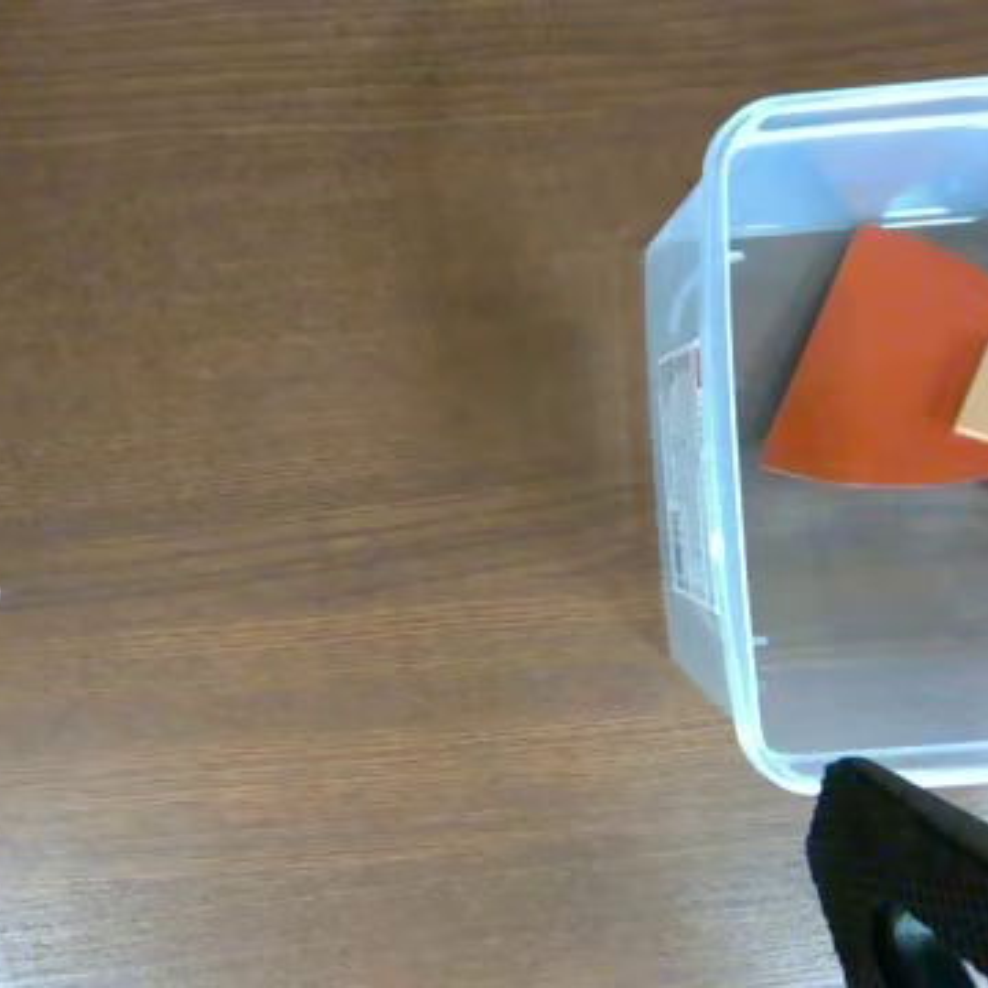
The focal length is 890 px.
**how far forward must the claw go to be level with the container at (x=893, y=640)
[a] 33cm
[b] 54cm
[c] 20cm
[d] 87cm**
[c] 20cm

**How far does the container sit to either side of the jaws?
[a] 19cm to the right
[b] 19cm to the left**
[a] 19cm to the right

